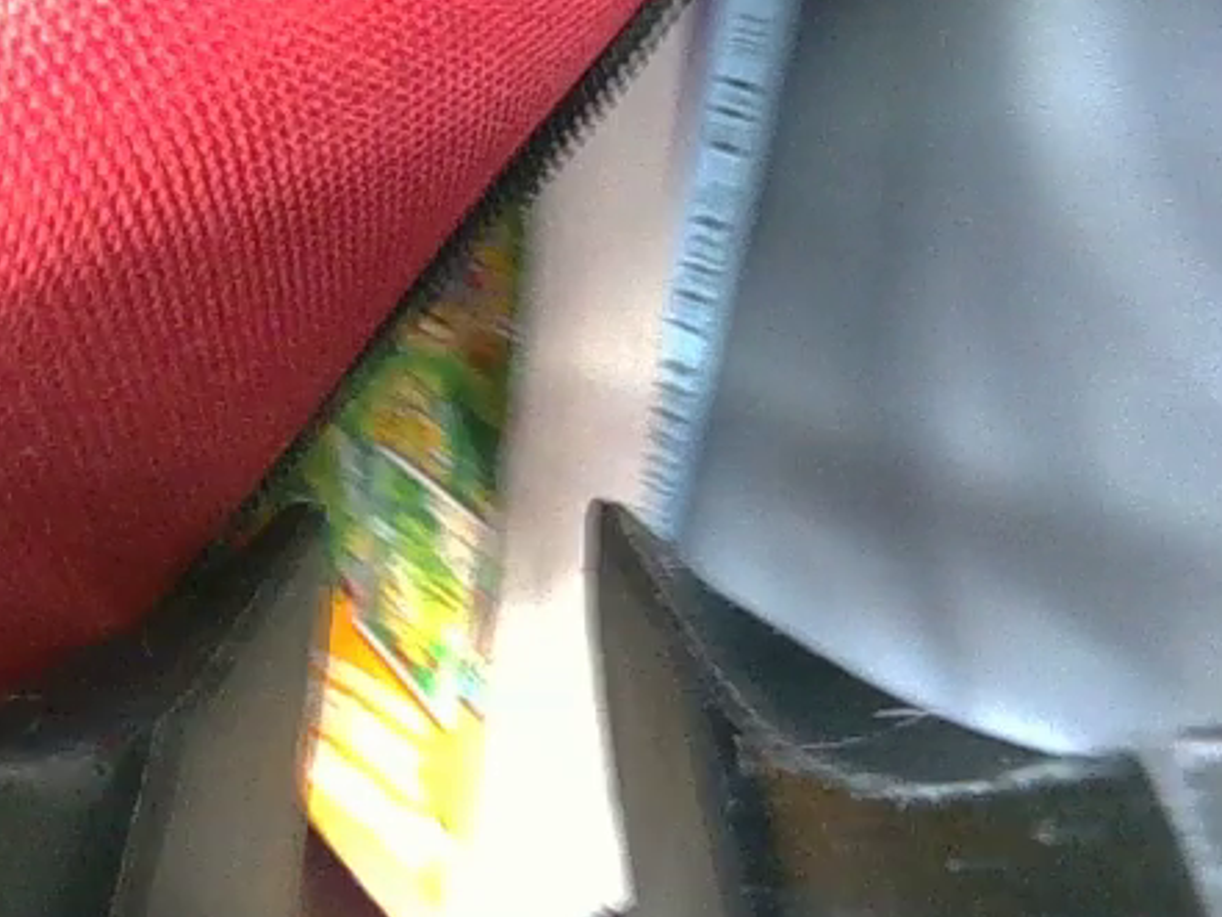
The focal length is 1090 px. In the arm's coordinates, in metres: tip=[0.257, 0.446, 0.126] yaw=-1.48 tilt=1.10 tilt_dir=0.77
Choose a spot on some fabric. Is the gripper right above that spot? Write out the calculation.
Fabric: at (42, 76)
Going straight down, the gripper lands at: (805, 461)
Gap right in the picture ~ 0.031 m (measured parallel to the ground, though from here the point appears left of the landing spot)
Gap up in the picture ~ 0.048 m
Picture right, in the arm's axes = (cos(yaw), sin(yaw)) = (cos(-1.48), sin(-1.48)) = (0.091, -0.996)
Picture up, in the arm's axes = (-sin(yaw), cos(yaw)) = (0.996, 0.091)
Move = gap right * picture right + gap up * picture up = 0.031 * (0.091, -0.996) + 0.048 * (0.996, 0.091) = (0.051, -0.027) m
Goal = tip + move = (0.257, 0.446) + (0.051, -0.027) = (0.308, 0.419) m
Length of the move = sqrt(0.051**2 + (-0.027)**2) = 0.058 m
Lined up (within 0.02 m)? 0.058 >= 0.02, so no
